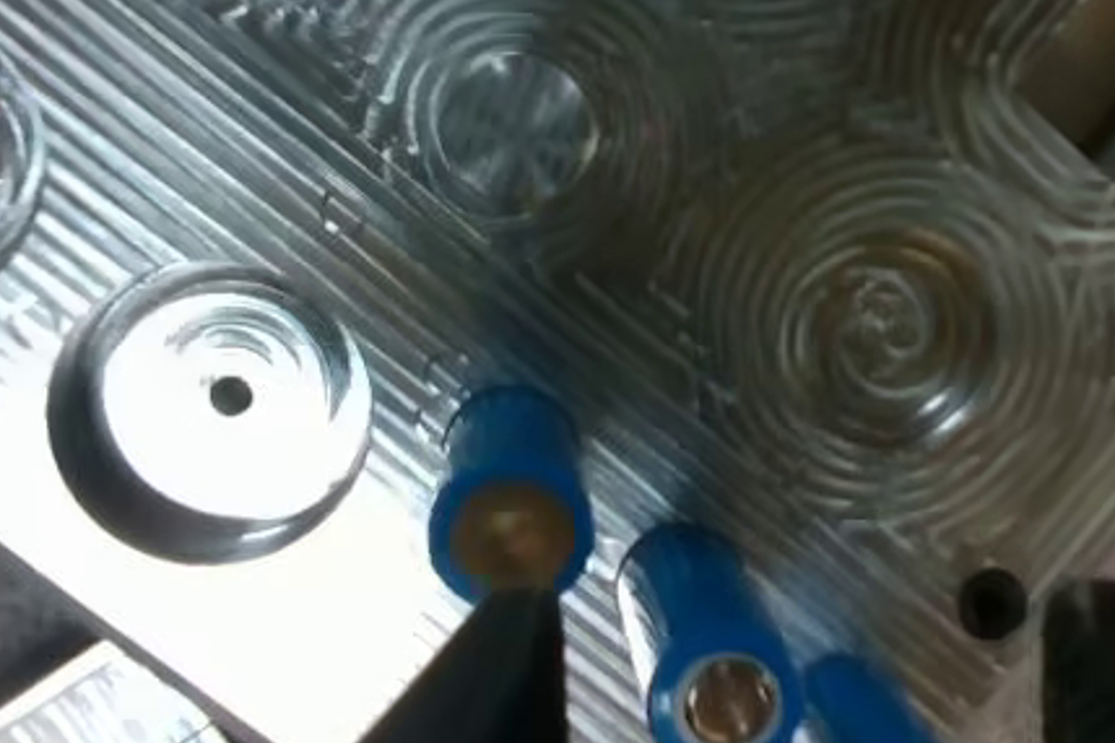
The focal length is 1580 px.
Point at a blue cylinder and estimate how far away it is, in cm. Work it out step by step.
Position in the image: (510, 526)
Edges: (436, 501), (581, 483)
Size in pixels = √((581 − 436)² + (501 − 483)²) = 146 px
Physical size ≈ 1.6 cm
Distance from the camera = focal length × physical size ÷ size in pixels = 1580 × 1.6 ÷ 146 = 17.3 cm
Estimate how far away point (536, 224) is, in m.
0.214
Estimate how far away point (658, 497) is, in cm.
22.1
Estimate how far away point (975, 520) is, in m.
0.228
